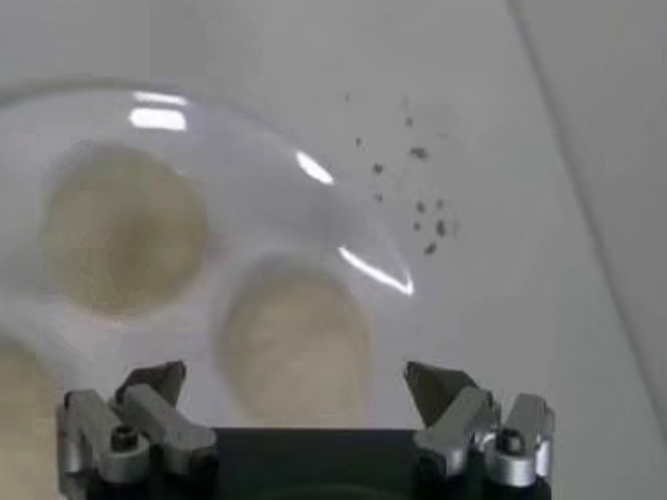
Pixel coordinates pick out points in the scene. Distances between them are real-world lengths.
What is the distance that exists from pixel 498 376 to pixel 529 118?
7.32 inches

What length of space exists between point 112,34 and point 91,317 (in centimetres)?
15.4

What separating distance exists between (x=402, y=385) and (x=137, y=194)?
0.604ft

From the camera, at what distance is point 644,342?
1.461 feet

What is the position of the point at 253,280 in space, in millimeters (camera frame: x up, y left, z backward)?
(-16, 44, -316)

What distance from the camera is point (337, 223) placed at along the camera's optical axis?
1.123 ft

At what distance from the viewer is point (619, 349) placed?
433 millimetres

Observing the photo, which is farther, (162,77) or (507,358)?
(507,358)

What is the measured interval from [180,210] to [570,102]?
314 mm

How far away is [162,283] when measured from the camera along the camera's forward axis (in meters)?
0.293

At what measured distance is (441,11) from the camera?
417 millimetres

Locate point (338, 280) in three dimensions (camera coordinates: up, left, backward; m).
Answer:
(-0.017, -0.002, -0.338)

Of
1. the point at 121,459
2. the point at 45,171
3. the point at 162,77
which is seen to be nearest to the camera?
the point at 121,459

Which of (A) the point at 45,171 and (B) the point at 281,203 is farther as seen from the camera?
(B) the point at 281,203

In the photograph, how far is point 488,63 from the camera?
1.404 ft

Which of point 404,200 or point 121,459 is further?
point 404,200

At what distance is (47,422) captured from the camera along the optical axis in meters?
0.257

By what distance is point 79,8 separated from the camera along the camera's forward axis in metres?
0.300

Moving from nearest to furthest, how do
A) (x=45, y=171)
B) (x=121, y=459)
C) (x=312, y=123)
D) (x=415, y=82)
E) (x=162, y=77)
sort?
1. (x=121, y=459)
2. (x=45, y=171)
3. (x=162, y=77)
4. (x=312, y=123)
5. (x=415, y=82)

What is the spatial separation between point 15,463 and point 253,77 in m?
0.238

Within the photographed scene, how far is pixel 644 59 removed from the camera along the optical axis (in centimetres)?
43.5

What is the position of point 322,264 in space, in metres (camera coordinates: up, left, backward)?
(-0.008, 0.007, -0.335)

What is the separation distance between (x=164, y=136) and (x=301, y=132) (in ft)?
0.274
